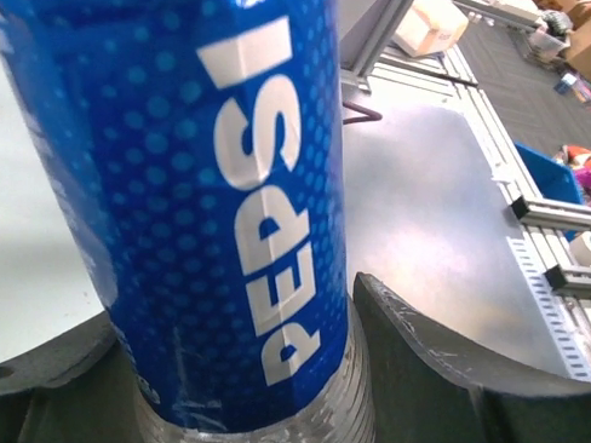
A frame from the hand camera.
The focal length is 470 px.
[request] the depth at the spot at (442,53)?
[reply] about 0.984 m
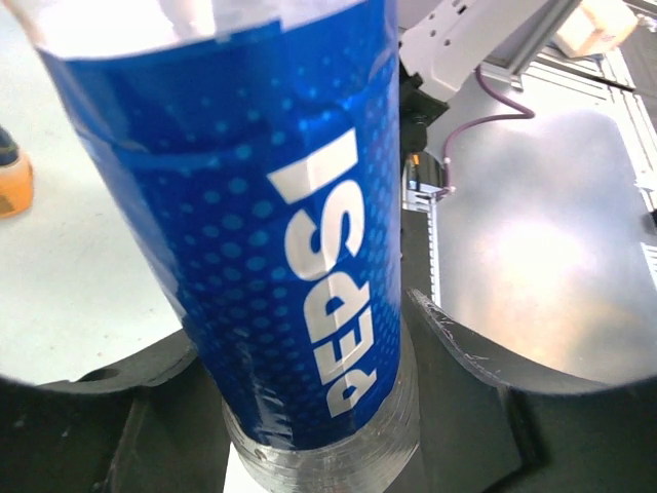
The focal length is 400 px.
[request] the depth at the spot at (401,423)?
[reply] about 0.109 m
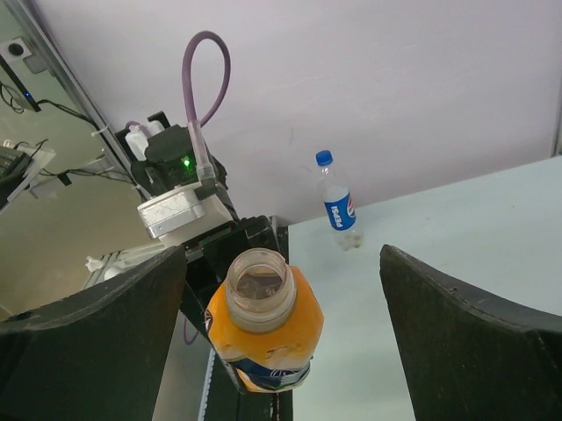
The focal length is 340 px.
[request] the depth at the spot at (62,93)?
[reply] about 0.739 m
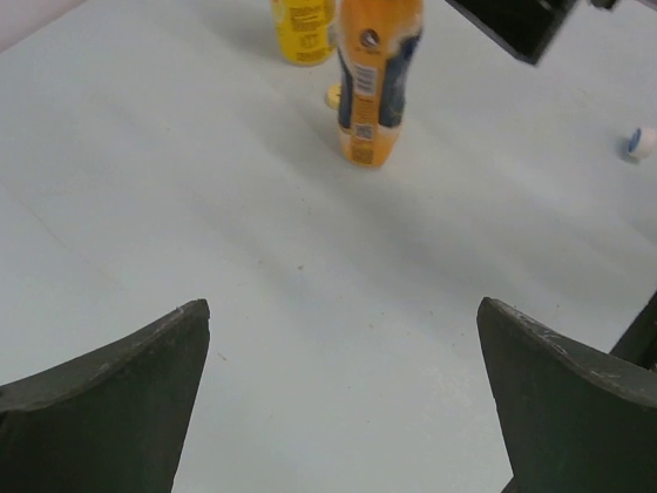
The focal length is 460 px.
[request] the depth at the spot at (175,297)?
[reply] about 0.425 m
